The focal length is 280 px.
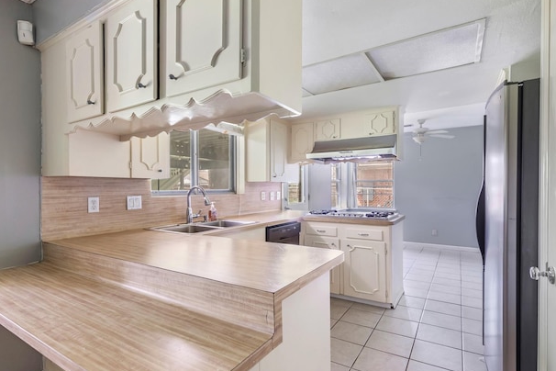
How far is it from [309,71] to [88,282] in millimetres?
2050

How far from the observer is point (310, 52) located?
199 cm

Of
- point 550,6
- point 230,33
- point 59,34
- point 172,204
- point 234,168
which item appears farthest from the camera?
point 234,168

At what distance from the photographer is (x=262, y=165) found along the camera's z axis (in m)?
3.38

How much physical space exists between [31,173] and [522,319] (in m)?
2.81

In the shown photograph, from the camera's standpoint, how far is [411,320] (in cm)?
262

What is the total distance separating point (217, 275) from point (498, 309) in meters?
1.51

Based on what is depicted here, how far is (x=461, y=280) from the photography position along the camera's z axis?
373 centimetres

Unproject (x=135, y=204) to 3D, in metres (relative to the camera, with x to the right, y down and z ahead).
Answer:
(-1.11, 0.15, 2.19)

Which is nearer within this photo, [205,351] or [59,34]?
[205,351]

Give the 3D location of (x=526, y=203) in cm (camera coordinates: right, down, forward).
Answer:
(119, 9, 135)

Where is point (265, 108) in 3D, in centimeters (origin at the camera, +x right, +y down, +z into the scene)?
(-6, -34, 125)

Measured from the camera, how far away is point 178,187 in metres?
2.72

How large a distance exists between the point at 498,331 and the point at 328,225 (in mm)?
1751

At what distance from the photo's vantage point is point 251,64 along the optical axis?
0.99m

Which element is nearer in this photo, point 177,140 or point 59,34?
point 59,34

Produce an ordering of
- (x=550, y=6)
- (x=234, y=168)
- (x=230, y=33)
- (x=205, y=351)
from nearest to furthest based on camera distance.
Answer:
(x=205, y=351) → (x=230, y=33) → (x=550, y=6) → (x=234, y=168)

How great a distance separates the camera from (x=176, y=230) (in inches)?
93.0

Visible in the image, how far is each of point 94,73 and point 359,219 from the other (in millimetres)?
2518

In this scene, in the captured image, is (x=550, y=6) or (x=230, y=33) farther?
(x=550, y=6)

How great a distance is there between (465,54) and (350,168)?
3.82 meters

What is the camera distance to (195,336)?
0.86 m

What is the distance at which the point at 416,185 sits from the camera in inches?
222
